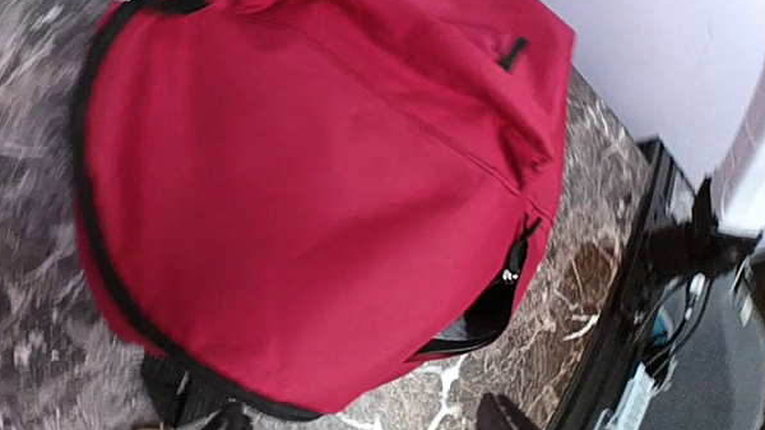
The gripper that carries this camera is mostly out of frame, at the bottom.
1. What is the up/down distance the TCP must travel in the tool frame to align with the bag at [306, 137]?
up: 0.8 inches
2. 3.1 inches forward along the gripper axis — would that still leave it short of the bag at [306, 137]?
yes
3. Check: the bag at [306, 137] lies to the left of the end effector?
yes
